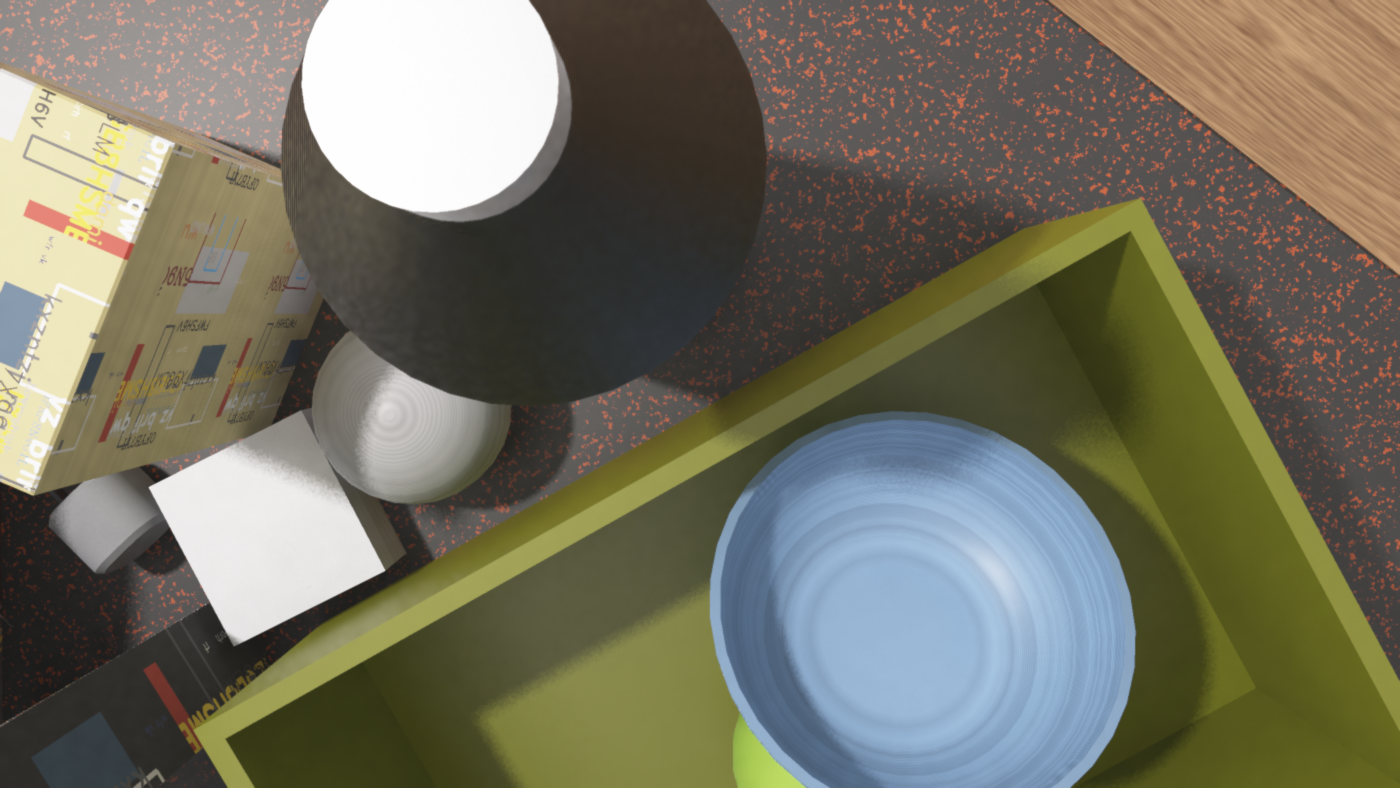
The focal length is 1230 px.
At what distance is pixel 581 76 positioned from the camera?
0.561 ft

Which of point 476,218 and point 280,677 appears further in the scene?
point 280,677

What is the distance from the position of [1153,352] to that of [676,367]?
0.555 ft

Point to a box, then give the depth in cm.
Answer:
(135, 288), 30.2 cm

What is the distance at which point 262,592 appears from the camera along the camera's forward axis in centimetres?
43.2

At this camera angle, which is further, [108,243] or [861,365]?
[861,365]

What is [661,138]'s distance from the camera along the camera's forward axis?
189mm

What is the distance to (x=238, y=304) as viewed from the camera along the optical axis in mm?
374

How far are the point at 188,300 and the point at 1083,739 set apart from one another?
283 millimetres

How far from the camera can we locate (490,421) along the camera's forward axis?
41.0 cm

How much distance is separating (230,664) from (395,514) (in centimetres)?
7.7

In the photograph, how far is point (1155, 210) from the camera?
1.493 feet

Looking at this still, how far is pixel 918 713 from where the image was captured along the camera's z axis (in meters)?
0.39

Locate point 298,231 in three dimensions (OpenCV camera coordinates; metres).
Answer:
(-0.071, -0.029, 0.219)

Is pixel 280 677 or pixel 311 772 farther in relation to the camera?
pixel 311 772

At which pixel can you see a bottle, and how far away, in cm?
[523,185], 15.2 cm

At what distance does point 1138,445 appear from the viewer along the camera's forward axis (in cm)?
44.0

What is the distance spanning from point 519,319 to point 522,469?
0.27 metres

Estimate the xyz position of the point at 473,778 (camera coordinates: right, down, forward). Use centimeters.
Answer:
(-8.5, 14.5, 46.5)
